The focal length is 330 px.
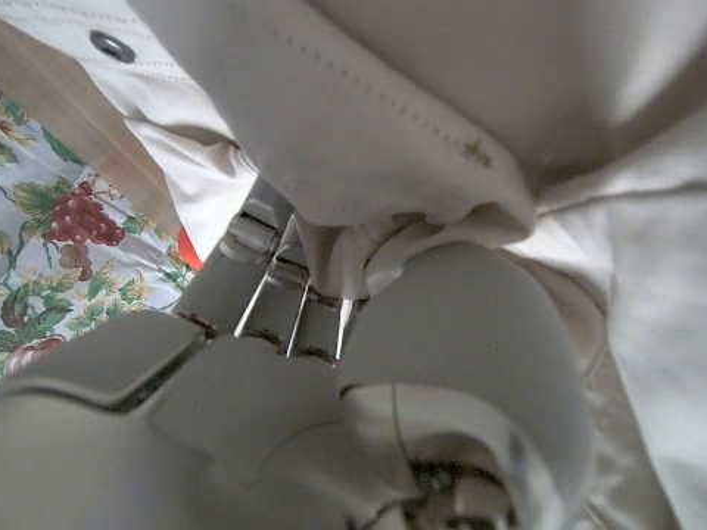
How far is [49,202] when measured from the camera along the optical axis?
441mm

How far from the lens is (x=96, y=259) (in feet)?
1.590

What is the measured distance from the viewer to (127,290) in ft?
1.690

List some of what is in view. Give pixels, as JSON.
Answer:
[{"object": "jacket", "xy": [604, 133]}]

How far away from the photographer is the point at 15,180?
415 mm
